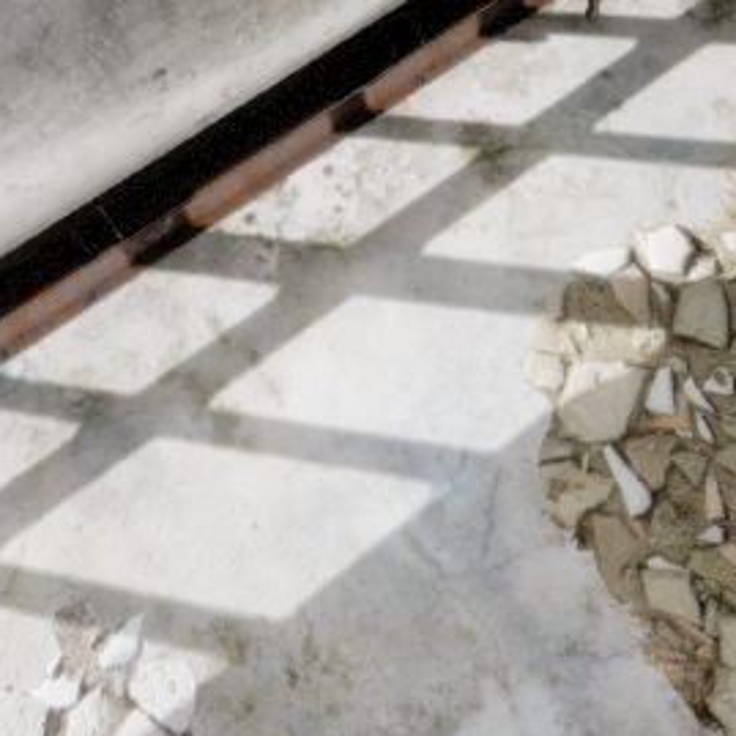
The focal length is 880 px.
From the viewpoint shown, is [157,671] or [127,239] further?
[127,239]

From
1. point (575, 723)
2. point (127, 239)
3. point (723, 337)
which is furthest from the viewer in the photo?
point (127, 239)

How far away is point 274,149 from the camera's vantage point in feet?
16.9

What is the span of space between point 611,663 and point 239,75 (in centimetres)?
312

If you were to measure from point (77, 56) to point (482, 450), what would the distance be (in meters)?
2.72

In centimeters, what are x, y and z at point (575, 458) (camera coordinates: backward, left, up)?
(-453, -102, -39)

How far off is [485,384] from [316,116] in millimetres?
1814

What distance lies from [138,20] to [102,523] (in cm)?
262

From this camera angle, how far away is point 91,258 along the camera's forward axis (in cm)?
478

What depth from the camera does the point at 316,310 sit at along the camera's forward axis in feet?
16.3

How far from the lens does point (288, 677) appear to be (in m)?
4.38

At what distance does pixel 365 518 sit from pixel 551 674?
1056mm

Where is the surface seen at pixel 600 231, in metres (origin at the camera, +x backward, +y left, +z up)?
(-4.94, -1.32, 0.80)

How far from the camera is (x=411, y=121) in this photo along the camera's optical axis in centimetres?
534

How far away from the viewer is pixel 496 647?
4320 mm

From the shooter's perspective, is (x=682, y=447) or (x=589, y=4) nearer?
(x=682, y=447)

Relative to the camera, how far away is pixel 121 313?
5.10 meters

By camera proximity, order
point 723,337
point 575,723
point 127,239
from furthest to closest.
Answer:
point 127,239 → point 723,337 → point 575,723

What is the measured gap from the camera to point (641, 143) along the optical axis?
5.10 m

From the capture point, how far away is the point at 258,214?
523cm

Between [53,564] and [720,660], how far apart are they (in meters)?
3.14

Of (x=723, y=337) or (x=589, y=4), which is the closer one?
(x=723, y=337)

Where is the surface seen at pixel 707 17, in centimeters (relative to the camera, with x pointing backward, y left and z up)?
(-536, -220, 226)
